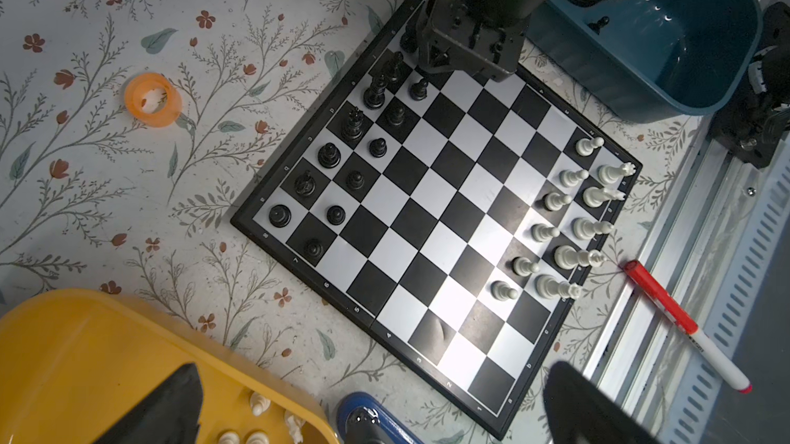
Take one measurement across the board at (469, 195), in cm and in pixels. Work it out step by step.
Physical size ≈ 27.8 cm
Edges: (362, 328), (552, 93)
Size in the image = √((552 - 362)² + (328 - 93)²) = 302 px
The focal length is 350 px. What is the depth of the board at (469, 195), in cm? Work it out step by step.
Depth = focal length × physical size / size in the image = 350 × 27.8 / 302 = 32.2 cm
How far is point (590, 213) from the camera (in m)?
0.336
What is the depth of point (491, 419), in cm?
29.4
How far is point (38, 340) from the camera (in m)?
0.247
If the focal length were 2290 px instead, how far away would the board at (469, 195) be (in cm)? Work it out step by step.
Depth = focal length × physical size / size in the image = 2290 × 27.8 / 302 = 210.8 cm
